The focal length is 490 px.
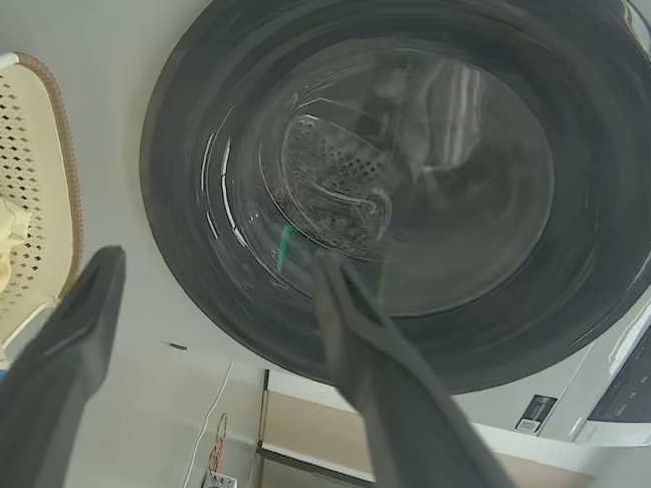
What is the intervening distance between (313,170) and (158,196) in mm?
175

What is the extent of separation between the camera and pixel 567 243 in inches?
19.53

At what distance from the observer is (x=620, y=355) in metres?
0.596

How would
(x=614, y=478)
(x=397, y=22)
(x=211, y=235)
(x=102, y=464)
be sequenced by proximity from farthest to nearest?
1. (x=614, y=478)
2. (x=102, y=464)
3. (x=211, y=235)
4. (x=397, y=22)

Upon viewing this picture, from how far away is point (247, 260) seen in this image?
0.564 meters

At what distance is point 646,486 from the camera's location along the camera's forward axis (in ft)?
11.417

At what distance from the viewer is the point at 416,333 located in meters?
0.574

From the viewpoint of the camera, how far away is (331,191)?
0.568 m

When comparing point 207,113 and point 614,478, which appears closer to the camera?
point 207,113

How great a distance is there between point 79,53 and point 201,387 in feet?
5.849

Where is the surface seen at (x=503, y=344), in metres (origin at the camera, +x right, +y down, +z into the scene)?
(0.172, 0.099, 0.553)

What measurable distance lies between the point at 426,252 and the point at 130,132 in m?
0.343

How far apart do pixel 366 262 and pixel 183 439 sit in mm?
1579

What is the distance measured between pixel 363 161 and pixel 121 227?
299 mm

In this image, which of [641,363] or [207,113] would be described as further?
[641,363]

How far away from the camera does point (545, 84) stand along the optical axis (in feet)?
1.389

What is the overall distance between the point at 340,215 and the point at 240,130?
155 millimetres

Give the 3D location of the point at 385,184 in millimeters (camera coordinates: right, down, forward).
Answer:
(62, -63, 551)

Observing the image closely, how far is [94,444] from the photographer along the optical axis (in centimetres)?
107.1

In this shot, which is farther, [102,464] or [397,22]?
[102,464]

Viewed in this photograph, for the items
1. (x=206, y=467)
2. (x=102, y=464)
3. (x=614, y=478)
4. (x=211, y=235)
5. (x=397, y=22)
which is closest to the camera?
(x=397, y=22)

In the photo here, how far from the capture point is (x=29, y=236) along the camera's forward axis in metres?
0.507

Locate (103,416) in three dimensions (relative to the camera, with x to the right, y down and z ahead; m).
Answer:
(-0.501, 0.400, 1.093)
